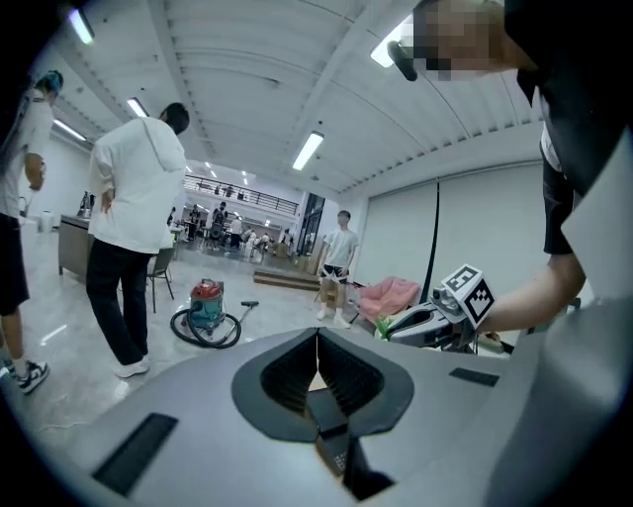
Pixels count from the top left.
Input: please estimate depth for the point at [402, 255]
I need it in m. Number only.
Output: 2.368
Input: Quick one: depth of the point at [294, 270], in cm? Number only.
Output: 447.5
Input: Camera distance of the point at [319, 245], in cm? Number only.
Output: 450.1
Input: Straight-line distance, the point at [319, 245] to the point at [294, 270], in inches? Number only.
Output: 43.4
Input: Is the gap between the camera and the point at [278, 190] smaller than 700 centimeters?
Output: Yep
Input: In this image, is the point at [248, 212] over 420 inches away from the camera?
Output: Nope
